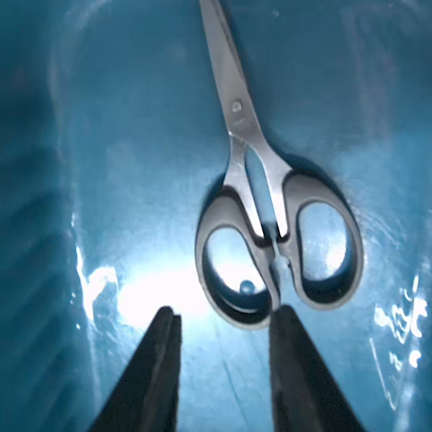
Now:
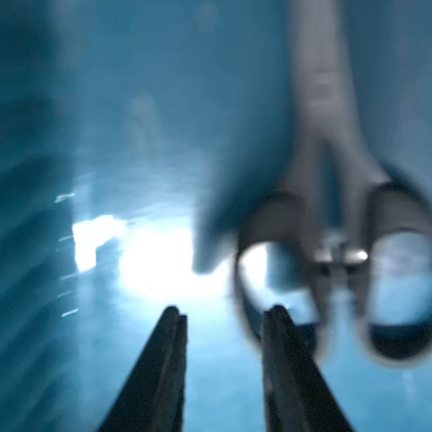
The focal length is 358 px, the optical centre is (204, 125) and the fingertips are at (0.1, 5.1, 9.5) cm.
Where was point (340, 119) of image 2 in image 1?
[255, 130]
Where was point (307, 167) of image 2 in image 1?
[237, 170]
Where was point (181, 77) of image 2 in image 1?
[142, 119]
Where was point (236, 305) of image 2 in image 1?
[206, 286]
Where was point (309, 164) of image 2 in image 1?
[238, 168]
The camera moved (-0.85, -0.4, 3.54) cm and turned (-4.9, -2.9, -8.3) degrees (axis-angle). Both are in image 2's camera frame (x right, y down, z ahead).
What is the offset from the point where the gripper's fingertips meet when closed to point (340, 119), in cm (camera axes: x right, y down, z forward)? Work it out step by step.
Match in image 1: (255, 130)
Lens distortion: small
Corrected for the turn = (255, 130) rotated by (4.9, 2.9, 8.3) degrees = (275, 108)
Disparity in x = 275 - 340 = -65 px
Pixels from centre = 275 - 204 = 71 px
Depth = (focal length · move right - pixels from centre · move ahead) / disparity = (358 · (-0.85) - 71 · 3.54) / (-65) = (-304.3 - 251.34) / (-65) = -555.64 / (-65) = 8.5 cm
Right of the camera = (x - centre x) · depth / focal length = (340 - 204) · 8.5 / 358 = 3.2 cm
Down from the camera = (y - centre y) · depth / focal length = (119 - 125) · 8.5 / 358 = -0.1 cm
Offset = (right, down, depth) - fingertips = (3.2, -0.1, 8.5) - (0.1, 5.1, 9.5) = (3.1, -5.2, -1.0) cm
Between the fingers? no
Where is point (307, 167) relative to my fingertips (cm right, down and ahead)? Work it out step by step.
Match in image 1: (237, 170)
Lens distortion: small
Corrected for the turn = (237, 170) rotated by (4.9, 2.9, 8.3) degrees = (250, 145)
Disparity in x = 250 - 307 = -57 px
Pixels from centre = 250 - 204 = 46 px
Depth = (focal length · move right - pixels from centre · move ahead) / disparity = (358 · (-0.85) - 46 · 3.54) / (-57) = (-304.3 - 162.84) / (-57) = -467.14 / (-57) = 8.2 cm
Right of the camera = (x - centre x) · depth / focal length = (307 - 204) · 8.2 / 358 = 2.4 cm
Down from the camera = (y - centre y) · depth / focal length = (167 - 125) · 8.2 / 358 = 1.0 cm
Offset = (right, down, depth) - fingertips = (2.4, 1.0, 8.2) - (0.1, 5.1, 9.5) = (2.3, -4.1, -1.3) cm
Between the fingers? no
